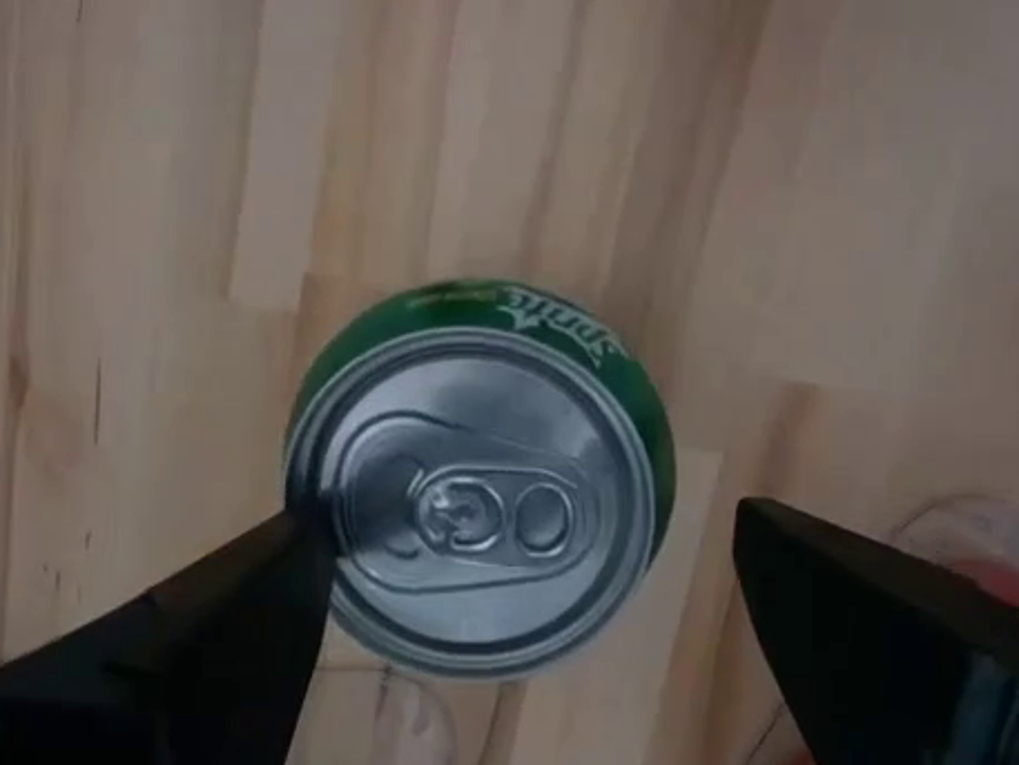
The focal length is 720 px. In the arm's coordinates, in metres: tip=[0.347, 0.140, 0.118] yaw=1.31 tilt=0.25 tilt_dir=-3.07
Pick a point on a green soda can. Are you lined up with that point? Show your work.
Green soda can: pixel (478, 496)
Where the gripper would land: (527, 534)
Offset right in the picture: about -0.007 m
Offset up in the picture: about 0.007 m
Picture right, in the arm's axes = (cos(yaw), sin(yaw)) = (cos(1.31), sin(1.31)) = (0.258, 0.966)
Picture up, in the arm's axes = (-sin(yaw), cos(yaw)) = (-0.966, 0.258)
Move = offset right * picture right + offset up * picture up = -0.007 * (0.258, 0.966) + 0.007 * (-0.966, 0.258) = (-0.009, -0.005) m
New position = tip + move = (0.347, 0.140) + (-0.009, -0.005) = (0.338, 0.135) m
Length of the move = sqrt((-0.009)^2 + (-0.005)^2) = 0.010 m
Lined up (within 0.02 m)? 0.010 < 0.02, so yes
